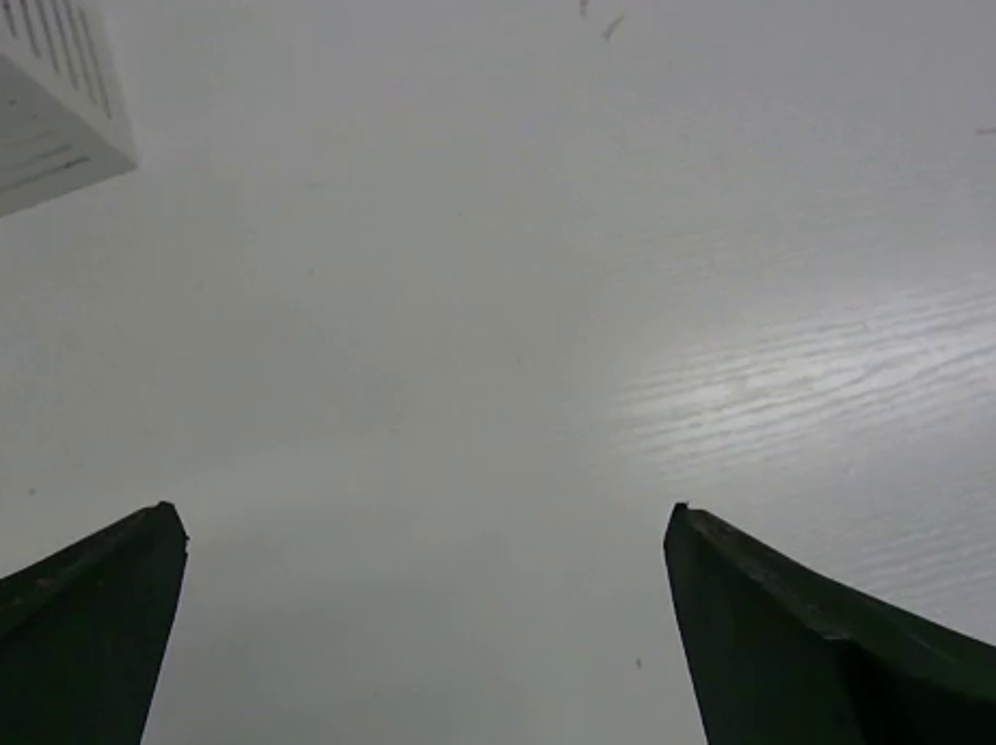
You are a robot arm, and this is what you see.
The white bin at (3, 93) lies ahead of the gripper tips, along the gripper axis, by 18 cm.
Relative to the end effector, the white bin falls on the left.
